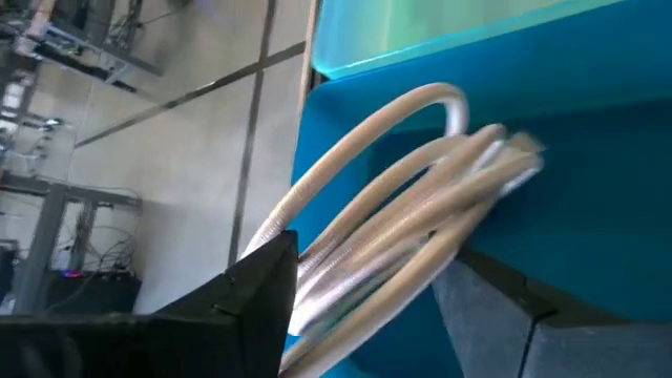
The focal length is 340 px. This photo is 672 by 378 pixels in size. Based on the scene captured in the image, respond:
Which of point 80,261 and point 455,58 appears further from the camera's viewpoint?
point 80,261

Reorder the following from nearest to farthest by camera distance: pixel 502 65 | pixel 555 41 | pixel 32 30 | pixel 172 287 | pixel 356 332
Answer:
pixel 356 332, pixel 555 41, pixel 502 65, pixel 172 287, pixel 32 30

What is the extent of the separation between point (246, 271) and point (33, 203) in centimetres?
338.7

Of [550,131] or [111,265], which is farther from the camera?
[111,265]

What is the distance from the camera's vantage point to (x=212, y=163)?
2149mm

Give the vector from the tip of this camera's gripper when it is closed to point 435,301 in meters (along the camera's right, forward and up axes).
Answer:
(0.047, 0.090, -0.046)

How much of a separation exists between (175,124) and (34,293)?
1.42 metres

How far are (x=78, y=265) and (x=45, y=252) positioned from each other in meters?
0.34

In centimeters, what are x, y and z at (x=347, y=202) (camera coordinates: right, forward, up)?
(0.6, 23.8, -0.7)

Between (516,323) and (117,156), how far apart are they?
3.84m

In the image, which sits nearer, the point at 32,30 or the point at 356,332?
the point at 356,332

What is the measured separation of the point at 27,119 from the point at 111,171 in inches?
58.00

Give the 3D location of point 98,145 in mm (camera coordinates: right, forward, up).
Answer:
(-2598, 3639, 505)

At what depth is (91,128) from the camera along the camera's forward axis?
390.4 centimetres

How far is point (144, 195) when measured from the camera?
2657 mm

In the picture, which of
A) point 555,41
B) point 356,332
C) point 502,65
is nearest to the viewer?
point 356,332

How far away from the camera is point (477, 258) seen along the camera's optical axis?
0.08 meters

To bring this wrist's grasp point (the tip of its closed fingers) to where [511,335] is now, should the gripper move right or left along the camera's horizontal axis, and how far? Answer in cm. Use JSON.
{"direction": "right", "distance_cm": 2.3}

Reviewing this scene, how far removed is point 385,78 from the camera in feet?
0.65

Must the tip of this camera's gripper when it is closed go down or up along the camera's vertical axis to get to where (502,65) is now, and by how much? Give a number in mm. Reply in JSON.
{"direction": "up", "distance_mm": 81}

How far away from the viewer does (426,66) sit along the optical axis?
0.596 ft

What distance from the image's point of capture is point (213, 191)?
6.782ft

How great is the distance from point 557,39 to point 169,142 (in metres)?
2.83

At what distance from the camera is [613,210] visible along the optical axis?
0.16 metres

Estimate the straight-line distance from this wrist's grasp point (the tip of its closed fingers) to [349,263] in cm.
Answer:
0.9

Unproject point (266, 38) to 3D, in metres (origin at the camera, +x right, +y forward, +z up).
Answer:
(-0.448, 2.097, 0.953)

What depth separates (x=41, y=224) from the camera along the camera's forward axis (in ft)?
7.27
